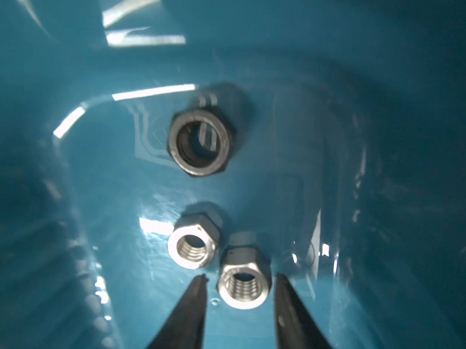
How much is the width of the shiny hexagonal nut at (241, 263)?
2.4 centimeters wide.
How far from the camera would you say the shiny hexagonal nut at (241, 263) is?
That's 9.0 centimeters.
